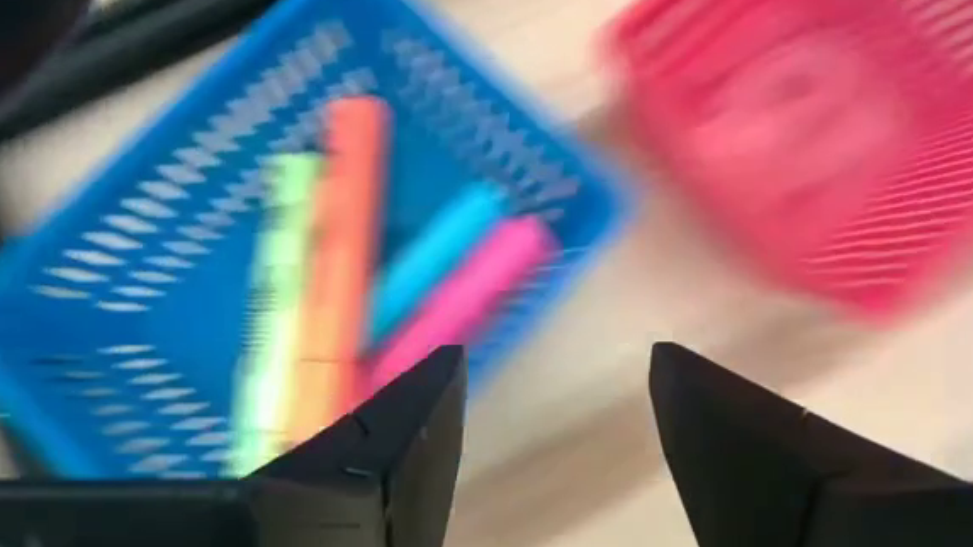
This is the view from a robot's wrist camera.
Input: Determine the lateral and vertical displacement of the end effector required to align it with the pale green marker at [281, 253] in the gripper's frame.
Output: 83 mm left, 3 mm up.
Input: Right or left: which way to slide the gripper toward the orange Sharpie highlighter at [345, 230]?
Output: Left.
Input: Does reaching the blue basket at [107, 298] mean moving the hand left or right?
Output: Left.
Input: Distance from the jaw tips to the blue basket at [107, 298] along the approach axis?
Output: 66 mm.
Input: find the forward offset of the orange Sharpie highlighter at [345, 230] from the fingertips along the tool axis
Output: 72 mm.
